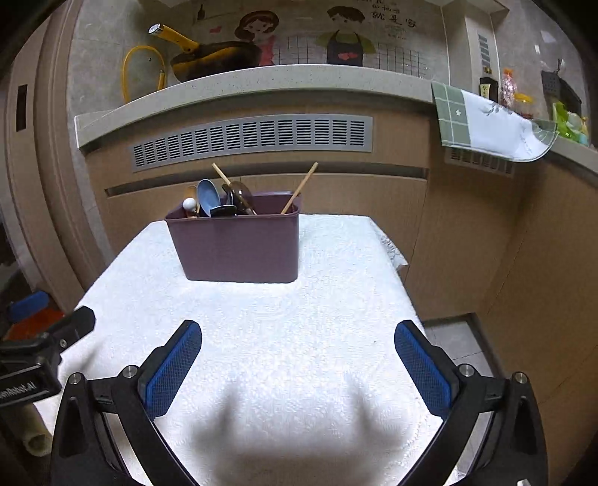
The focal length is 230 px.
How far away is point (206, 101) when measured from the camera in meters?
0.386

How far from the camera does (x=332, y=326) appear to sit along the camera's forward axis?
0.256 meters

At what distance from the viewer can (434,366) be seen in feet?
0.220

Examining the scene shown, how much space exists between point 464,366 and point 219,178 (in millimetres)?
549

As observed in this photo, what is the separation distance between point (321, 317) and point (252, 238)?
130 mm

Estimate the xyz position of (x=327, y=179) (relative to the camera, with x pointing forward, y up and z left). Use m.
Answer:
(0.488, 0.164, -0.065)

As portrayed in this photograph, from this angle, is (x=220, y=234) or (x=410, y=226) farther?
(x=410, y=226)

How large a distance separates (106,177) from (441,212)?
0.934 metres

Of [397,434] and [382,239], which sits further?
[382,239]

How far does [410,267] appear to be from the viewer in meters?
0.609

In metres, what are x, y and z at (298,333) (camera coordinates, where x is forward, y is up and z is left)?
(0.250, -0.090, -0.001)

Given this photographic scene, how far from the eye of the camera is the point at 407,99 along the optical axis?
0.372 m

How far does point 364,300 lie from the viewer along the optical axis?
0.289 meters

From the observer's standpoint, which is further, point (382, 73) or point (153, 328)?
point (382, 73)

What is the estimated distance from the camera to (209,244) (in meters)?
0.293

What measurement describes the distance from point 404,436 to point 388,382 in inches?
2.40

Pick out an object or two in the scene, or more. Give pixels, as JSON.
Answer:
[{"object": "green-white cloth", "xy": [486, 119]}, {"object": "yellow-handled pan", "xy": [212, 56]}]

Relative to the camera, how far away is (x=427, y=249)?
57.4cm
